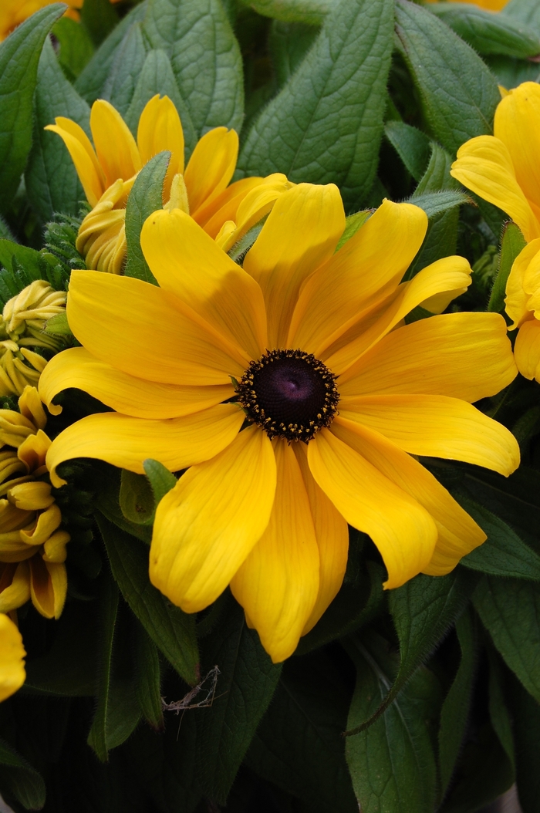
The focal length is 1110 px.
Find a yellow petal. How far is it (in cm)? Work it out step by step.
Pixel: (281, 565)
Endpoints: (273, 661), (291, 448)
Size in the image = √((291 − 273)² + (661 − 448)²) = 214 px
Real size ≈ 4.0 cm
Distance from the camera = focal length × real size ÷ size in the image = 1110 × 4.0 ÷ 214 = 20.7 cm
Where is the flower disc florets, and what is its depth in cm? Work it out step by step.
Pixel: (288, 394)
Endpoints: (241, 378), (335, 410)
Size in the image = √((335 − 241)² + (410 − 378)²) = 99 px
Real size ≈ 2.1 cm
Distance from the camera = focal length × real size ÷ size in the image = 1110 × 2.1 ÷ 99 = 23.5 cm
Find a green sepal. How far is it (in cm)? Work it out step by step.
Pixel: (506, 264)
Endpoints: (493, 311), (515, 224)
Size in the image = √((515 − 493)² + (311 − 224)²) = 90 px
Real size ≈ 1.9 cm
Distance from the camera = focal length × real size ÷ size in the image = 1110 × 1.9 ÷ 90 = 23.4 cm
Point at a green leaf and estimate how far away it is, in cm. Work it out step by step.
Pixel: (231, 702)
Endpoints: (217, 801), (241, 608)
Size in the image = √((241 − 217)² + (801 − 608)²) = 194 px
Real size ≈ 4.4 cm
Distance from the camera = focal length × real size ÷ size in the image = 1110 × 4.4 ÷ 194 = 25.2 cm
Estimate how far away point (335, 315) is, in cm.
23.4
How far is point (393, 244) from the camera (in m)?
0.218
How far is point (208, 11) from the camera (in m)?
0.288
